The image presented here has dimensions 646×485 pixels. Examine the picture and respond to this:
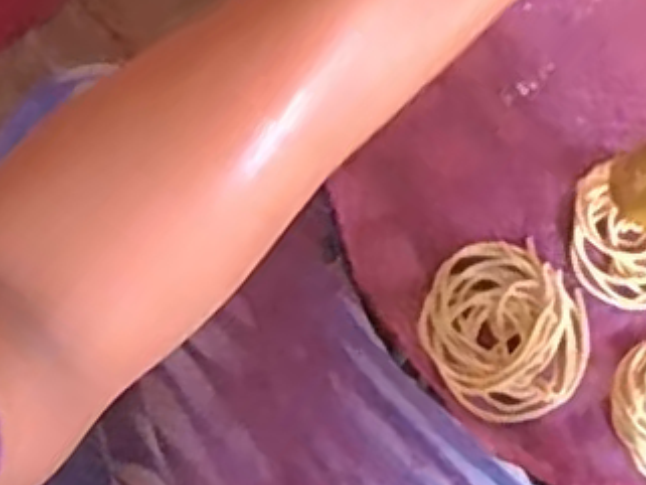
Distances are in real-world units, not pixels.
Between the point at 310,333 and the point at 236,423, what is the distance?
5.7 cm

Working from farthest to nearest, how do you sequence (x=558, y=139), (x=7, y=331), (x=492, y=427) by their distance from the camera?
(x=558, y=139) > (x=492, y=427) > (x=7, y=331)

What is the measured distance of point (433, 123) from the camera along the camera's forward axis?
510mm

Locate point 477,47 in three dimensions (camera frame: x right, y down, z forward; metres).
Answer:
(0.070, -0.089, 0.522)

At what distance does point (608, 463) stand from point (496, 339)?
67 mm

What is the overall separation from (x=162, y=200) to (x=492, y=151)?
0.196 meters

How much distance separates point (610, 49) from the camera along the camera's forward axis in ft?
1.744

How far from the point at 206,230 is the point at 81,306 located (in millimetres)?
47

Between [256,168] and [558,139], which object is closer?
[256,168]

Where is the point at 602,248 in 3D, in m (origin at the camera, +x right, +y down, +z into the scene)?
(0.121, 0.003, 0.500)

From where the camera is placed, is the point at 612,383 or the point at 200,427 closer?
the point at 612,383

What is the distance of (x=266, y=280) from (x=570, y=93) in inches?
6.70

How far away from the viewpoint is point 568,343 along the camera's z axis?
48.4 cm

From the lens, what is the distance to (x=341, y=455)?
0.541m

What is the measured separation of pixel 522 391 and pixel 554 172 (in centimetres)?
10.2

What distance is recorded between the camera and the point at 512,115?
20.37 inches

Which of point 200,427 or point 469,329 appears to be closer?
point 469,329

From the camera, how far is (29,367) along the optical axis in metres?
0.351

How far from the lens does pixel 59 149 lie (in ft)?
1.187

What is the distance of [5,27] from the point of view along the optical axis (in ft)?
2.647

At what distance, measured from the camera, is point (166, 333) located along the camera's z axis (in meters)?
0.389

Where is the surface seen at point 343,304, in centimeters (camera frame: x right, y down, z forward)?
(1.0, 3.0, 56.3)

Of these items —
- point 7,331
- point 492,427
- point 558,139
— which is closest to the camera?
point 7,331
